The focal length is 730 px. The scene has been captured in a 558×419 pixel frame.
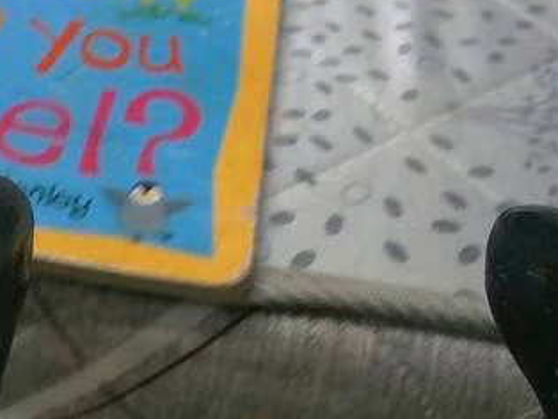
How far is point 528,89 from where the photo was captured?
28.6 cm

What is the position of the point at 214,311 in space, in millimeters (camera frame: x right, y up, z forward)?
(-19, -29, 207)

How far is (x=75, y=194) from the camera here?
0.675 feet

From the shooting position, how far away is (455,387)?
211mm

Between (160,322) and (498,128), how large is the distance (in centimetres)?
14.3

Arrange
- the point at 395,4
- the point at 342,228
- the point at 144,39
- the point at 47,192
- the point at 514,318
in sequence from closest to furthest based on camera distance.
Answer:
the point at 514,318 < the point at 47,192 < the point at 342,228 < the point at 144,39 < the point at 395,4

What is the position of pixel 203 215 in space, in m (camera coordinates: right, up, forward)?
(-0.022, -0.002, 0.210)

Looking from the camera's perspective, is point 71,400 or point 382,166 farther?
point 382,166

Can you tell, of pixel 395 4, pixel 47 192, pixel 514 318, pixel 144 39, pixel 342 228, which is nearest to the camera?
pixel 514 318

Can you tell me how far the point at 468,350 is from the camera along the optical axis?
211 millimetres

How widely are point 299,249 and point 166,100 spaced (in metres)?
0.07

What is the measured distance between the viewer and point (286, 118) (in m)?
0.26

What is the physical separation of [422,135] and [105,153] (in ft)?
0.37

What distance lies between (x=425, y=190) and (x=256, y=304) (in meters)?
0.07

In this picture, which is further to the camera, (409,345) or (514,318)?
(409,345)

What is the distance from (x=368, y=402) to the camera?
0.21 m

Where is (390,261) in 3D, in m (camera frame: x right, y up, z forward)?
(0.033, -0.016, 0.222)

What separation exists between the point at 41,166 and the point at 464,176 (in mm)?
138

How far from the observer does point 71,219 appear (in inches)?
7.88

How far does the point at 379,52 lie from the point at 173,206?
124 millimetres

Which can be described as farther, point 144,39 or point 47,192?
point 144,39

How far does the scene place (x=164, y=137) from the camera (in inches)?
8.93

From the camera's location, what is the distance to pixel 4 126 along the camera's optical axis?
0.705 ft
